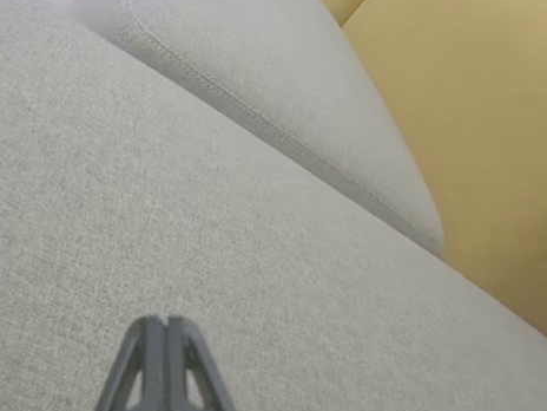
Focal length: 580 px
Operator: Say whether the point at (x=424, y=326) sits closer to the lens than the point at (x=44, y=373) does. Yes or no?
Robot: No
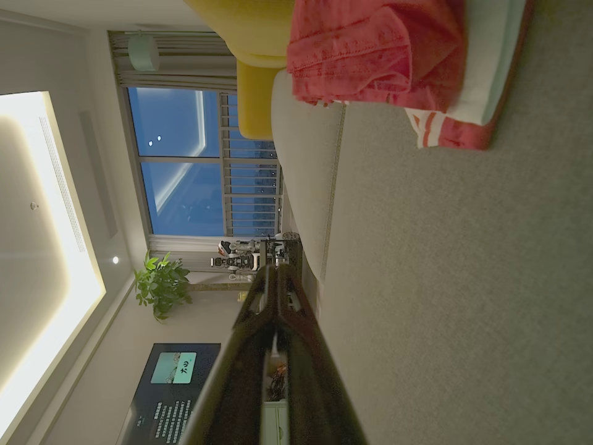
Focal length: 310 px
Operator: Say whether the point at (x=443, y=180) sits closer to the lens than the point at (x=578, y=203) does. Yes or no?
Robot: No
